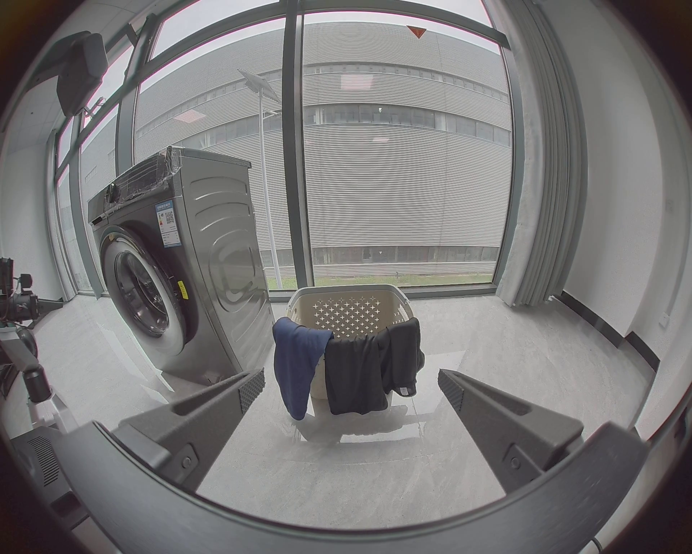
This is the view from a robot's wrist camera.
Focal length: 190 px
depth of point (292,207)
roughly 923mm
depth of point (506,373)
roughly 615mm
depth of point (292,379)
roughly 450mm
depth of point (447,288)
roughly 1269mm
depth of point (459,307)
roughly 1112mm
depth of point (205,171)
roughly 396mm
